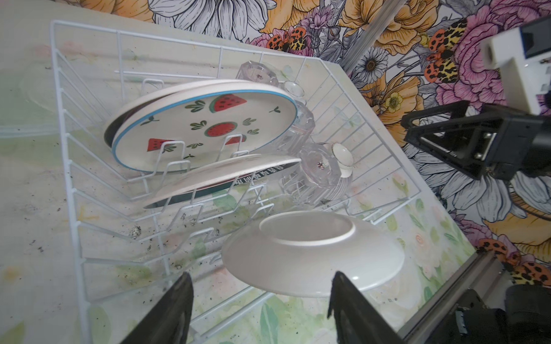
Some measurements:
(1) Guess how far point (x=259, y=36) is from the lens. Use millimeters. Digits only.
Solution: 622
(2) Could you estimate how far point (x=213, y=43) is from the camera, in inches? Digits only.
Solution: 20.8
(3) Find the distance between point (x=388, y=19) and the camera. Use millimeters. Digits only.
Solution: 737
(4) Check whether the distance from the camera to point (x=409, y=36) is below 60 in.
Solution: yes
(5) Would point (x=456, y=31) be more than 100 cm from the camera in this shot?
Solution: no
